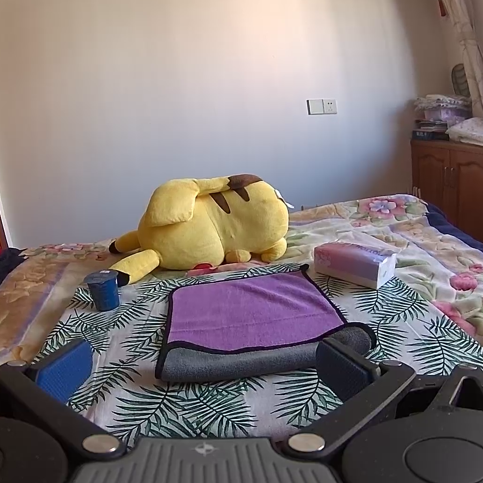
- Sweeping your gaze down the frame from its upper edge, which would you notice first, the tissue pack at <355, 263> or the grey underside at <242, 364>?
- the tissue pack
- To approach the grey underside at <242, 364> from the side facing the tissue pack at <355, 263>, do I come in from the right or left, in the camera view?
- right
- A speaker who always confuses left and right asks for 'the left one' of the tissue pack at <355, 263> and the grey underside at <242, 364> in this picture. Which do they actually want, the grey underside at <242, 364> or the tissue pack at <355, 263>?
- the tissue pack
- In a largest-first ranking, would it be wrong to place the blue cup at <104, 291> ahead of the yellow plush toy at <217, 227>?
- yes
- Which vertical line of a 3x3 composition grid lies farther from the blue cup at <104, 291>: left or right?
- right
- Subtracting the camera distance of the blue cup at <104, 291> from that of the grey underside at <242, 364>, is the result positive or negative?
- negative
